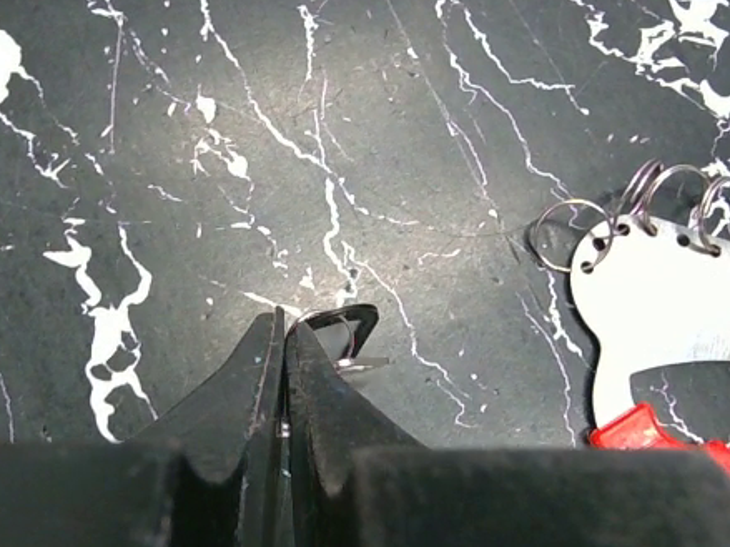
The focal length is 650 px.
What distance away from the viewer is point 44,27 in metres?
0.200

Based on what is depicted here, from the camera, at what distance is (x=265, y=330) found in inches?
5.32

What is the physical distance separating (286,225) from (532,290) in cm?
7.6

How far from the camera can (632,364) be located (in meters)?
0.200

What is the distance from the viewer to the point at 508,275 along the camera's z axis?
20.2 centimetres

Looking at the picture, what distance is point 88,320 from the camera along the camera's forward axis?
0.600 ft

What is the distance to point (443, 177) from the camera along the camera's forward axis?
206 mm

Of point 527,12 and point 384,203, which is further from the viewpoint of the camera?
point 527,12

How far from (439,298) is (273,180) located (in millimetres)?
62

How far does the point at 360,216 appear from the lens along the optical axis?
200 mm

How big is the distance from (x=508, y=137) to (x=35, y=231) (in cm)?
14.9

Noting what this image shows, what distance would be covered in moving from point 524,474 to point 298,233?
16.6 centimetres

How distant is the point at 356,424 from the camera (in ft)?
0.286

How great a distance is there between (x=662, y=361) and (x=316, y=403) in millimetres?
141

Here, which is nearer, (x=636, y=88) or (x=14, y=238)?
(x=14, y=238)

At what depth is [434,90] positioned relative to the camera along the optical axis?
0.212 meters

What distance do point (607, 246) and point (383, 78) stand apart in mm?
86

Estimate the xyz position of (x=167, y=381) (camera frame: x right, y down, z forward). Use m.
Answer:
(-0.057, 0.031, 0.183)

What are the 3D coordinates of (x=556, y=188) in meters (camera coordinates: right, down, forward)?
(0.059, -0.027, 0.210)

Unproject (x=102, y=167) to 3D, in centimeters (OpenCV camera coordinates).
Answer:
(-8.1, -3.3, 19.3)

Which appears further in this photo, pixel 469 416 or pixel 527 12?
pixel 527 12
